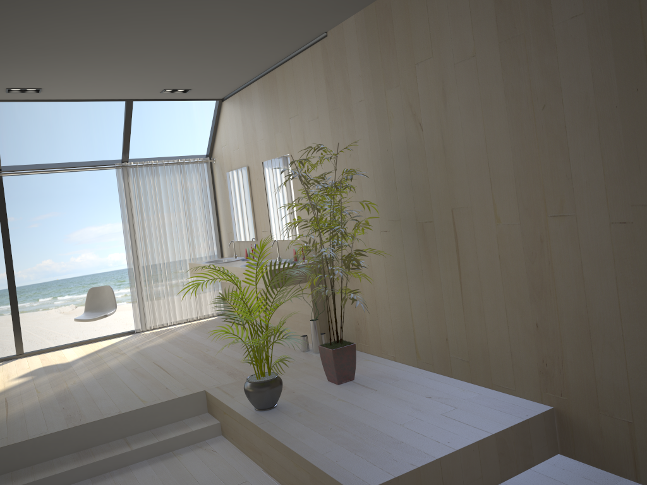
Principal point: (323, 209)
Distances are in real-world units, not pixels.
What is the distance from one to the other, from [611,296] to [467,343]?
112 centimetres

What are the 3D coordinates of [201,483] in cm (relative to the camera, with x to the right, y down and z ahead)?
(-72, 163, 332)

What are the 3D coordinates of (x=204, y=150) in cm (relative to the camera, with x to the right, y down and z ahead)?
(-366, -179, 1720)

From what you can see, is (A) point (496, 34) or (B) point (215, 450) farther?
(B) point (215, 450)

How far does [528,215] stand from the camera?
3178mm

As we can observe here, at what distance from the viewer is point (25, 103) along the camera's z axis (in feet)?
51.1

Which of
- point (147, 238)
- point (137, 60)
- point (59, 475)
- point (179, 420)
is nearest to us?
point (59, 475)

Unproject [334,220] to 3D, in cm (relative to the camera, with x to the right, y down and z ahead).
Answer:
(8, 8, 399)

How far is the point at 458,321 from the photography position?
3.76 meters

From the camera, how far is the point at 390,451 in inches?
112

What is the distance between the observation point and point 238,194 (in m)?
6.76

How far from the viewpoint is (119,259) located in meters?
16.4

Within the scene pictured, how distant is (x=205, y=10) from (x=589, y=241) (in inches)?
114

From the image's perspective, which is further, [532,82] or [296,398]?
[296,398]

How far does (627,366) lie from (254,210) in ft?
14.5

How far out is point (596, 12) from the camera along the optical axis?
107 inches

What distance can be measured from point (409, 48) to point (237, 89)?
10.1ft

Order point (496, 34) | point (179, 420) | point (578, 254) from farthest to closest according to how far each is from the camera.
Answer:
point (179, 420) → point (496, 34) → point (578, 254)

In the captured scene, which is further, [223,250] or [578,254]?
[223,250]

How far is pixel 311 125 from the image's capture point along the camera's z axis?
5145 mm

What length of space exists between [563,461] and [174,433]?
8.23 ft

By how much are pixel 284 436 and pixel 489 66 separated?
2465mm

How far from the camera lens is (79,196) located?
52.7 feet
